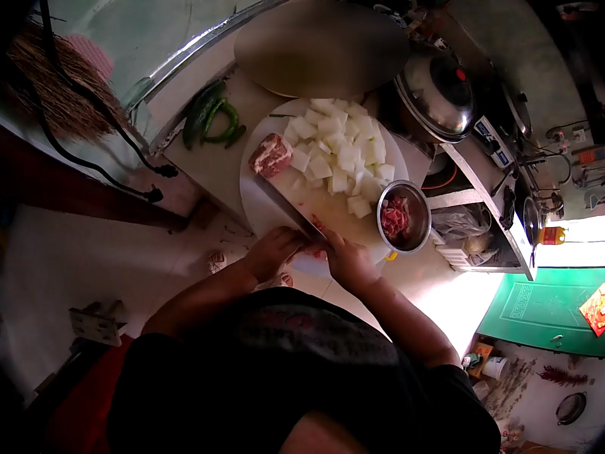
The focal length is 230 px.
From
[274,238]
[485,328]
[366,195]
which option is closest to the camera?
[274,238]

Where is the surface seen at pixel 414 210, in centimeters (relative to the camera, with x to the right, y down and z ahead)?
(28.0, -4.1, 53.1)

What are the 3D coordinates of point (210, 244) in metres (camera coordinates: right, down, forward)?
(-0.477, 0.094, 1.133)

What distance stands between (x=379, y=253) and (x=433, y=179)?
2.626 feet

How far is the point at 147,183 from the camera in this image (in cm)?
48.0

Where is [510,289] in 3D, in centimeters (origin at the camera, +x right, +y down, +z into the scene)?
(206.4, 66.1, 155.7)

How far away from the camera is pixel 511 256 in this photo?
1117 mm

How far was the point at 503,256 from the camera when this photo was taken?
3.787ft

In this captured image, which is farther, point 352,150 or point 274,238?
point 352,150

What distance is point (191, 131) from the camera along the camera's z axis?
0.402 metres

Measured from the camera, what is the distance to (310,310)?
31.1 cm

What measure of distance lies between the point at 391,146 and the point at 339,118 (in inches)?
6.74

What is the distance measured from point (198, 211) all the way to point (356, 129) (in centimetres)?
90.6

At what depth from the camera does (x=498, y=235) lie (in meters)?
1.159

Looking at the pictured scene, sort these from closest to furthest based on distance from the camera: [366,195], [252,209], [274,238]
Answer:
[274,238] → [252,209] → [366,195]

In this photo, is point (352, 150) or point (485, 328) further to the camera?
point (485, 328)

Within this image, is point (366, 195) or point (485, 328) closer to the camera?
point (366, 195)

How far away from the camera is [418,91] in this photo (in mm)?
487

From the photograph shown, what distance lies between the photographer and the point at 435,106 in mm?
507

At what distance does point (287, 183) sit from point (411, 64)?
47.3 cm

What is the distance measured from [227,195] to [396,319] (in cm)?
38.4

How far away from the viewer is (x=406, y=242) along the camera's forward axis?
0.518 meters

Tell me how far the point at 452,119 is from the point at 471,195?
53.6 cm
